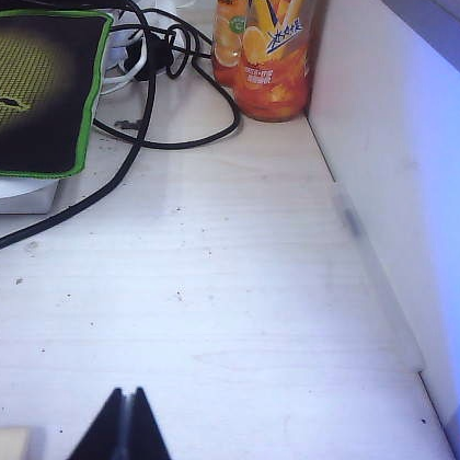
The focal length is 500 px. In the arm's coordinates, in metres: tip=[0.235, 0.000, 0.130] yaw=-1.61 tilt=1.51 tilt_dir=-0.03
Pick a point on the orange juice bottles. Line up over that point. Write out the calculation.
Orange juice bottles: pixel (277, 22)
Spot straight below the gripper: below the picture
Gap right in the picture: about 0.081 m
Gap up in the picture: about 0.340 m
Picture right, in the arm's axes = (cos(yaw), sin(yaw)) = (cos(-1.61), sin(-1.61)) = (-0.039, -0.999)
Picture up, in the arm's axes = (-sin(yaw), cos(yaw)) = (0.999, -0.039)
Move = gap right * picture right + gap up * picture up = 0.081 * (-0.039, -0.999) + 0.340 * (0.999, -0.039) = (0.337, -0.094) m
Goal = tip + move = (0.235, 0.000) + (0.337, -0.094) = (0.572, -0.094) m
Distance to move = sqrt(0.337^2 + (-0.094)^2) = 0.350 m
Already lined up (within 0.02 m)? 0.350 >= 0.02, so no
